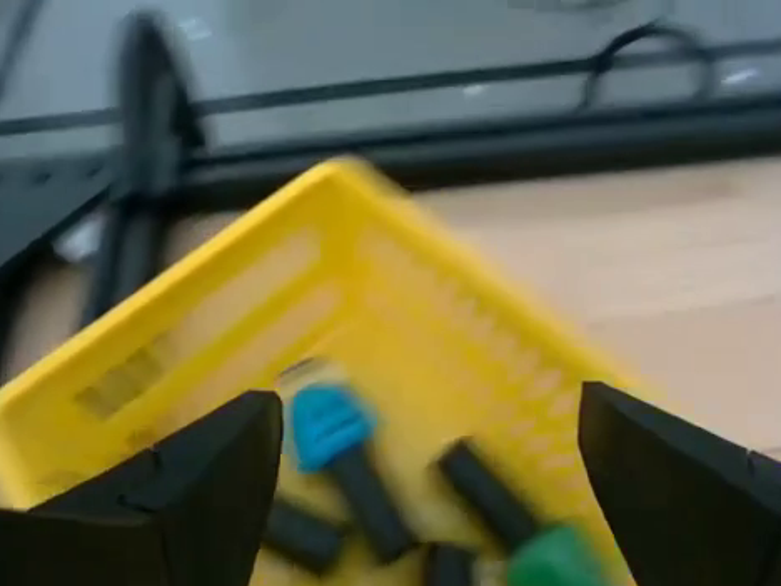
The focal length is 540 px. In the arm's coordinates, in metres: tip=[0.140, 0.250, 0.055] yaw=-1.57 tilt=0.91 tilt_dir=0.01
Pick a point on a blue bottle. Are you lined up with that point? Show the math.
Blue bottle: at (337, 438)
Where the gripper would land if lowered vertically: (416, 481)
Gap right in the image ≈ -0.023 m
Gap up in the image ≈ 0.009 m
Image right, in the arm's axes = (cos(yaw), sin(yaw)) = (cos(-1.57), sin(-1.57)) = (0.001, -1.000)
Image up, in the arm's axes = (-sin(yaw), cos(yaw)) = (1.000, 0.001)
Move = gap right · image right + gap up · image up = -0.023 · (0.001, -1.000) + 0.009 · (1.000, 0.001) = (0.009, 0.023) m
Goal = tip + move = (0.140, 0.250) + (0.009, 0.023) = (0.149, 0.273) m
Distance to move = √(0.009² + 0.023²) = 0.025 m
Lined up (within 0.02 m)? 0.025 ≥ 0.02, so no
